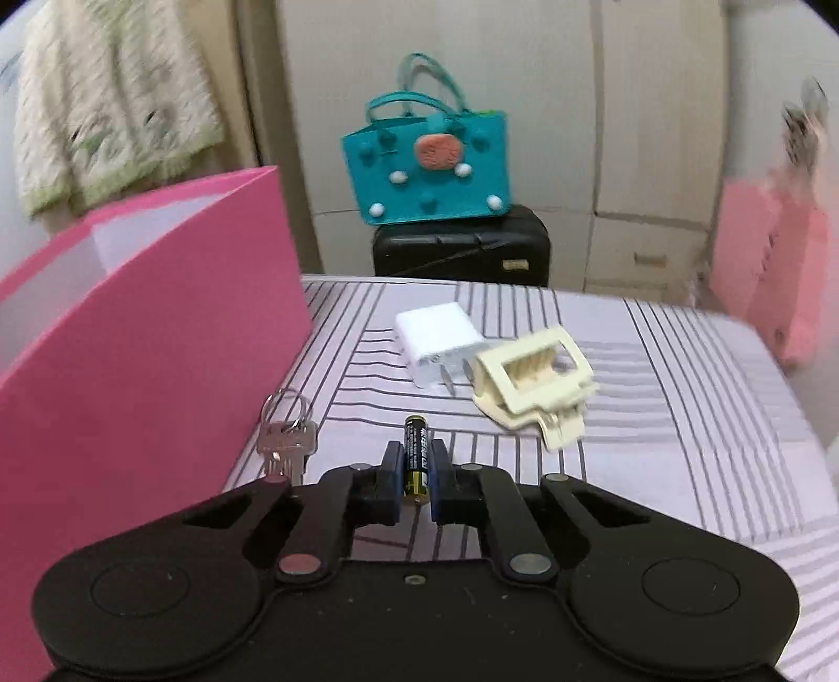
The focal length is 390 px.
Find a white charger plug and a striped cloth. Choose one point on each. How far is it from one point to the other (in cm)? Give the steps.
White charger plug: at (438, 349), depth ≈ 20.1 cm
Striped cloth: at (682, 420), depth ≈ 17.6 cm
Difference across the image ≈ 13.9 cm
Depth difference = 20.1 − 17.6 = 2.5 cm
Distance = √(difference across the image² + depth difference²) = √(13.9² + 2.5²) = 14.1 cm
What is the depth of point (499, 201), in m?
0.697
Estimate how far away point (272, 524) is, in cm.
7.2
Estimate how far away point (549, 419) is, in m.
0.168
